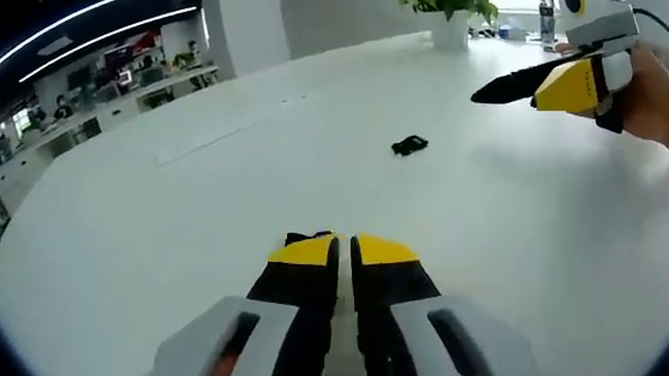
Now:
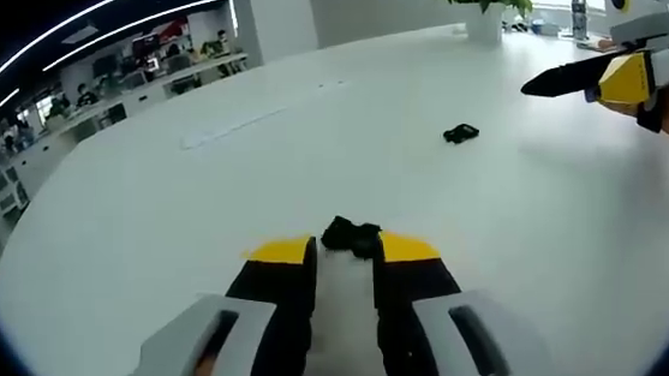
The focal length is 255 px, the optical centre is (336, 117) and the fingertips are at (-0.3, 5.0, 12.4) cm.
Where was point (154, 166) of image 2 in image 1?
[128, 181]
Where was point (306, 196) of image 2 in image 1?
[269, 207]
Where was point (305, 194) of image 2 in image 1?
[268, 205]
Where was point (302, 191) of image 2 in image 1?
[264, 203]
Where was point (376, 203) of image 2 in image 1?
[338, 210]
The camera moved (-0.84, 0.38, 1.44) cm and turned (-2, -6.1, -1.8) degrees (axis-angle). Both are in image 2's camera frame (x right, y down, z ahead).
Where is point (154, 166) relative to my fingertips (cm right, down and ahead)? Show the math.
Same point in image 1: (128, 181)
Lens distortion: too large to triangulate
Depth ≈ 24.6 cm
Right of the camera ≈ -22.0 cm
Down from the camera ≈ 5.9 cm
From the fingertips = (right, down, depth) − fingertips = (-22.0, 5.9, 24.6) − (-0.3, 5.0, 12.4) = (-21.7, 0.9, 12.2) cm
Would closing now pinch that exact spot? no
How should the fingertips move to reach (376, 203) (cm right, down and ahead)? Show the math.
Same point in image 1: (338, 210)
Lens distortion: too large to triangulate
Depth ≈ 15.0 cm
Right of the camera ≈ 2.5 cm
Down from the camera ≈ 5.3 cm
From the fingertips = (right, down, depth) − fingertips = (2.5, 5.3, 15.0) − (-0.3, 5.0, 12.4) = (2.8, 0.3, 2.6) cm
Would closing now pinch that exact spot? no
